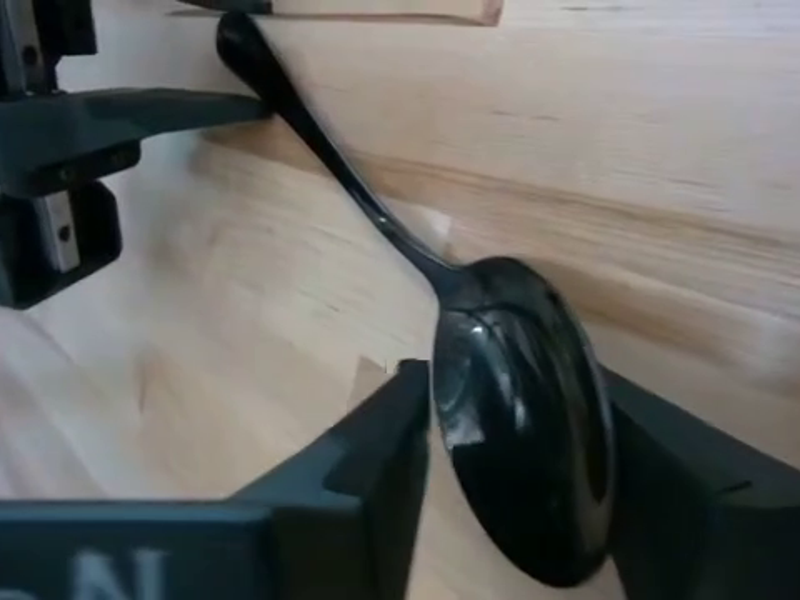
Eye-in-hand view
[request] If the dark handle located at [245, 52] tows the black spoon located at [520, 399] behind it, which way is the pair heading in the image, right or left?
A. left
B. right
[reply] A.
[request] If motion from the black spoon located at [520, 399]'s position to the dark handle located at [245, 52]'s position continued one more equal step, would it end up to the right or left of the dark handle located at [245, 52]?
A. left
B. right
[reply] A.
